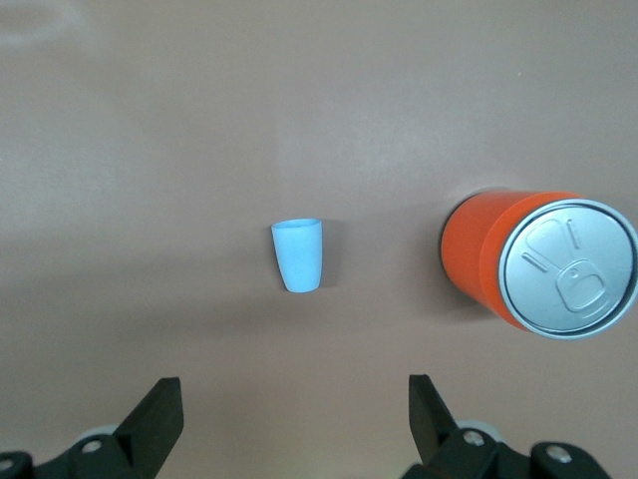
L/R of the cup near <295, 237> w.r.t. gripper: left
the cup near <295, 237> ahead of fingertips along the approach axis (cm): 41
